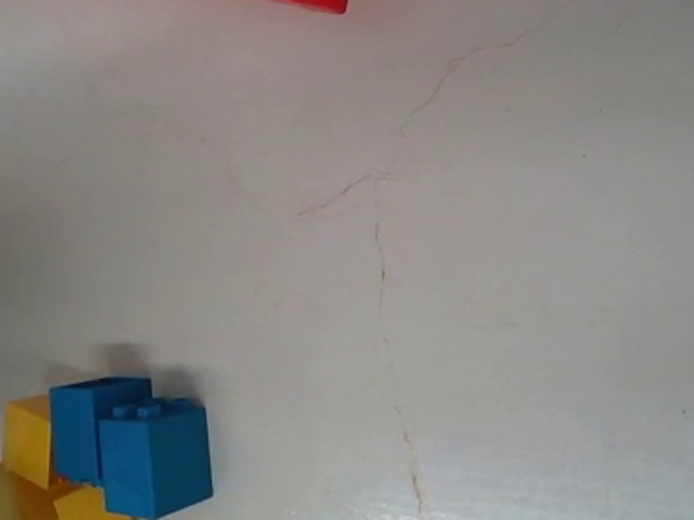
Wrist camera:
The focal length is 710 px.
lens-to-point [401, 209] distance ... 24.8 cm.
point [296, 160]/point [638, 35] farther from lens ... Point [296, 160].
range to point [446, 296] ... 23.9 cm.
